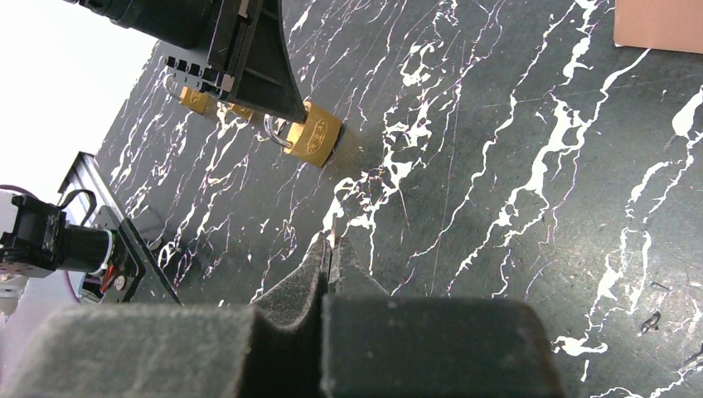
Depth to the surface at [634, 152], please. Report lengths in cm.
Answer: 20.2
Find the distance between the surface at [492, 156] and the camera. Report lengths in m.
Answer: 0.248
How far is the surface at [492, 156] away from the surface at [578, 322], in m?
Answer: 0.114
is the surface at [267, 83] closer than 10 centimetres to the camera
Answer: No
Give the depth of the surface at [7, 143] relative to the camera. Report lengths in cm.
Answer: 62.6
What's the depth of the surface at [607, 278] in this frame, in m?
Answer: 0.193
